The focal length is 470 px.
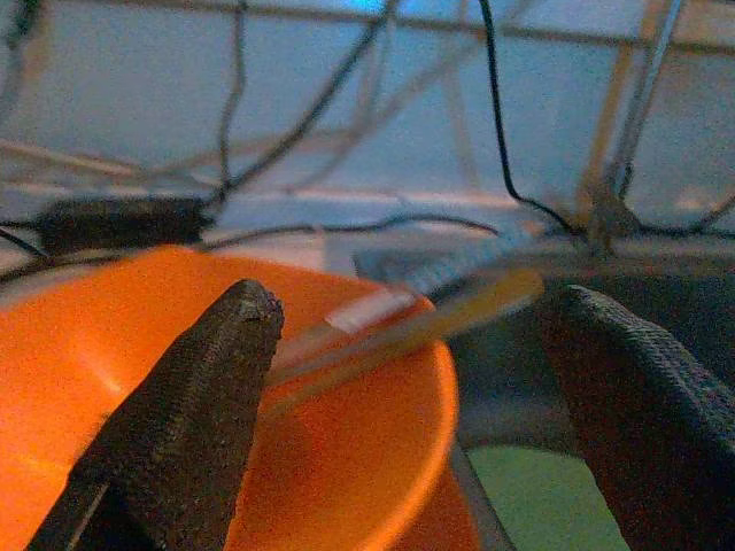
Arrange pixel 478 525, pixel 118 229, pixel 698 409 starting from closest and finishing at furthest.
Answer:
pixel 698 409 → pixel 478 525 → pixel 118 229

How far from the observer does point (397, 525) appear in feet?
0.376

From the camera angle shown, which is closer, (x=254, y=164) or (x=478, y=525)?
(x=478, y=525)

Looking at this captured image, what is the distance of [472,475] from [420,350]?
0.071m

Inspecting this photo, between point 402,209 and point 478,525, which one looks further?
point 402,209

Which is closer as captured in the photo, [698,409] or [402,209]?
[698,409]

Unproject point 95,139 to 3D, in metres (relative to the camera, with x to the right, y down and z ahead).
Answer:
(-0.247, -0.124, 0.413)

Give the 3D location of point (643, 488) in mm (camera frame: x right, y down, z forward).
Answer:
(40, 31, 68)

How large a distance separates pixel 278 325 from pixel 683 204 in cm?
58.0

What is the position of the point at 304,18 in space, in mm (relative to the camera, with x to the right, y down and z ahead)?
(-56, -215, 383)

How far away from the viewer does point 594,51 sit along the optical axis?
431 millimetres

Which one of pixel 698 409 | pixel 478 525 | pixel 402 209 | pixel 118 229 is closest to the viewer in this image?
pixel 698 409

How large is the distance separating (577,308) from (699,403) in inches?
1.17

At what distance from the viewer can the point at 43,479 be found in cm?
17.3

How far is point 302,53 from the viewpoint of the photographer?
395 millimetres

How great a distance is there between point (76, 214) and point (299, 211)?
0.629ft

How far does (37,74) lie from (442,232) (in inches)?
15.20

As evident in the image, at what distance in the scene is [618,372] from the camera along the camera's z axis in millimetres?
75

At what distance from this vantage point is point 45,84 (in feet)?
1.271

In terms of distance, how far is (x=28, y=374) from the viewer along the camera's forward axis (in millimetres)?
189

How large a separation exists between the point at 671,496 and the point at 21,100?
19.87 inches

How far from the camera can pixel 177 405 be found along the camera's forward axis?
0.206 feet

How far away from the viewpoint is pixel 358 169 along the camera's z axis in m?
0.462
